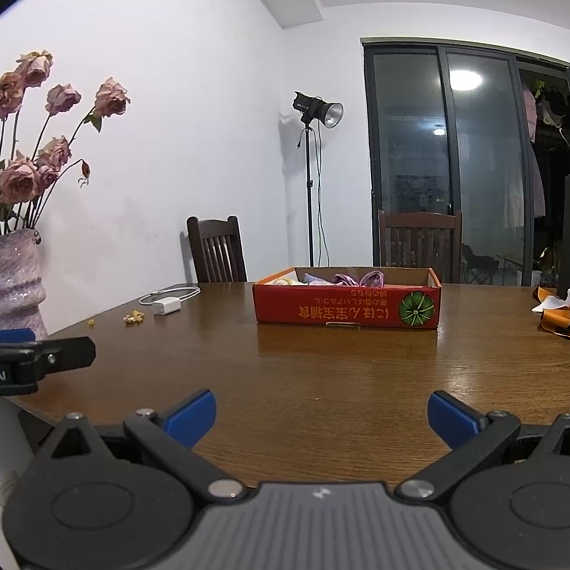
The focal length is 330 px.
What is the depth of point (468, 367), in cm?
37.5
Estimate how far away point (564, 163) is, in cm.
218.1
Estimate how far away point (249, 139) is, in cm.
155.5
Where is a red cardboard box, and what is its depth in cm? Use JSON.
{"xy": [408, 299], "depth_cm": 50.8}
